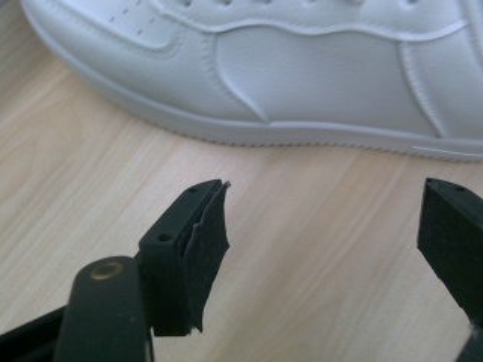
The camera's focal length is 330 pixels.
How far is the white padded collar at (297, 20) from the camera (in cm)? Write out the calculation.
True span ≈ 11.3 cm
Edges: (177, 20), (464, 20)
Span in pixels = 464 − 177 = 287 px
Distance from the camera = focal length × true span ÷ span in pixels = 330 × 11.3 ÷ 287 = 13.0 cm
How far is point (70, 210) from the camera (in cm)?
17.4
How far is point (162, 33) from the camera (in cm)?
13.9
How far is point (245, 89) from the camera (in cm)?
15.1
